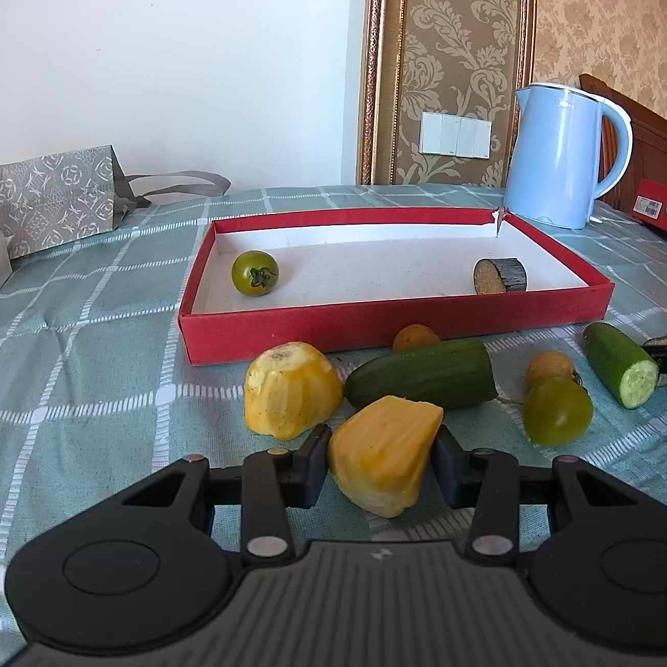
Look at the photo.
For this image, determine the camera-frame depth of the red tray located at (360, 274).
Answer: 31 centimeters
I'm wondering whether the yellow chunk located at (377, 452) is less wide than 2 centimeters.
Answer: no
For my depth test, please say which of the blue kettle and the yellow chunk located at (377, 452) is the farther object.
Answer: the blue kettle
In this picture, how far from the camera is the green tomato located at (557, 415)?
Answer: 16 centimeters
